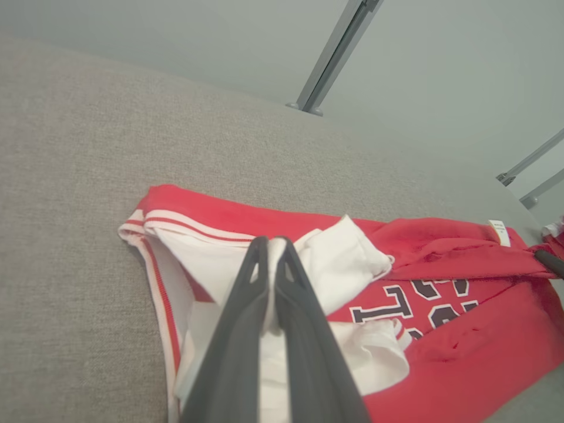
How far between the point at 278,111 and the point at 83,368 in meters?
0.325

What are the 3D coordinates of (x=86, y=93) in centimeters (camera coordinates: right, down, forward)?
(-16.5, -10.0, 23.8)

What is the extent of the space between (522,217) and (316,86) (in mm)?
512

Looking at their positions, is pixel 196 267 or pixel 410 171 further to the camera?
pixel 410 171

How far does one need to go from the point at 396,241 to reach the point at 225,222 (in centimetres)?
16.0

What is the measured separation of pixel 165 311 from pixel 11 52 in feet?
0.897

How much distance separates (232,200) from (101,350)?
0.129 meters

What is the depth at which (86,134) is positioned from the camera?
0.678 ft

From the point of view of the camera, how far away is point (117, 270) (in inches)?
6.11

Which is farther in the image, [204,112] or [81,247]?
[204,112]

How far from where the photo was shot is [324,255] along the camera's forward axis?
0.507ft

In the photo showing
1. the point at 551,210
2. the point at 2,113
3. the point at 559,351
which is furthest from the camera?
the point at 551,210

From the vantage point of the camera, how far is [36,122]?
0.641 ft

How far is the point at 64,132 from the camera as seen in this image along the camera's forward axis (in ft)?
0.655

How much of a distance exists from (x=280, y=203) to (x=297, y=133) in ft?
0.436

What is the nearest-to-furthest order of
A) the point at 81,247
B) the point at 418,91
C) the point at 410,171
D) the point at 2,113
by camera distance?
1. the point at 81,247
2. the point at 2,113
3. the point at 410,171
4. the point at 418,91

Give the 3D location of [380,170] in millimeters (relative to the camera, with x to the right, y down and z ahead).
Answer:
(127, -52, 372)

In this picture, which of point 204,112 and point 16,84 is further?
point 204,112

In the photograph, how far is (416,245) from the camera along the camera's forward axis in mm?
266

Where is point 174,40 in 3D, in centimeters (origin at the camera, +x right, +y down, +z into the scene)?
(-20.2, -32.2, 54.2)

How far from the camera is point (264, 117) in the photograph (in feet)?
1.114

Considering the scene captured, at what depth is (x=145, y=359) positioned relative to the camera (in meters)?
0.136

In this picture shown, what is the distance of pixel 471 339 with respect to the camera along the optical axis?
22.6cm
